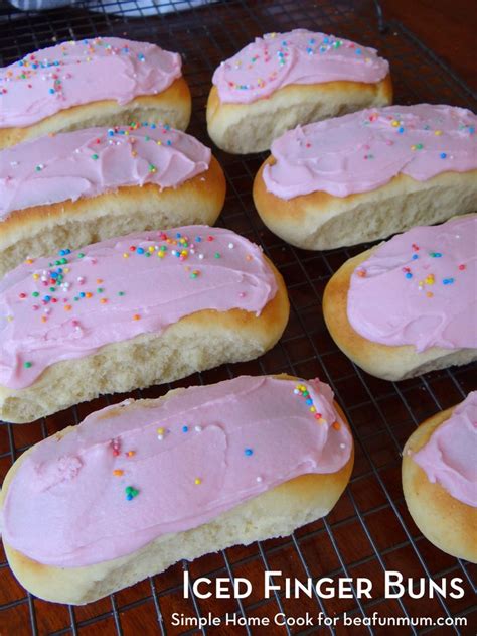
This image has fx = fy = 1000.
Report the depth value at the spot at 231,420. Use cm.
It's about 49.4 cm away.
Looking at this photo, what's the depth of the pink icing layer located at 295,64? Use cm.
Roughly 64.5 cm from the viewpoint.
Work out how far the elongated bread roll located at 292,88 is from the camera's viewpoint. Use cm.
Close to 64.4 cm.
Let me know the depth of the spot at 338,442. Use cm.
Around 50.3 cm.
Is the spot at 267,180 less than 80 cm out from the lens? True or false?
true
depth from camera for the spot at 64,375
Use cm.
Approximately 53.0 cm.
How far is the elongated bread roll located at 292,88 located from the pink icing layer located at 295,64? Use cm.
Somewhere around 1.6 cm.
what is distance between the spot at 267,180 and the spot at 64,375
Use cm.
About 17.5 cm apart.
